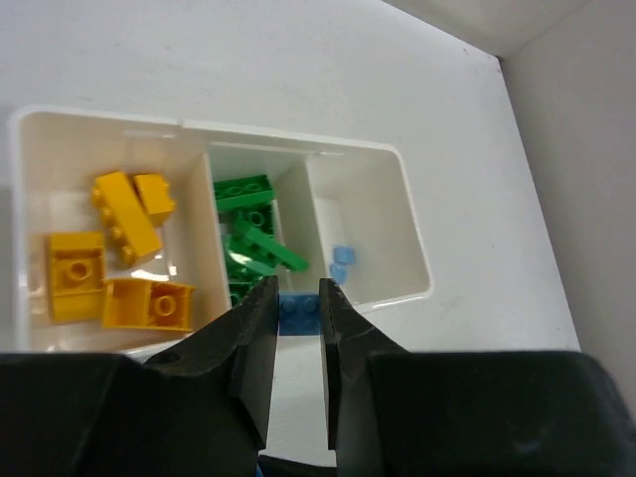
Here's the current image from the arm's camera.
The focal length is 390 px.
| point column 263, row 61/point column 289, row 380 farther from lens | point column 263, row 61 |
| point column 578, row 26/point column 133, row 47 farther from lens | point column 578, row 26 |
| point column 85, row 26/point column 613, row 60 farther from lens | point column 613, row 60 |
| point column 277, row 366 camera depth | 338 mm |
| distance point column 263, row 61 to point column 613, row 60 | 597 mm |
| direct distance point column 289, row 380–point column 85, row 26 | 349 mm |
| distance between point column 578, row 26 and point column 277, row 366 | 778 mm |
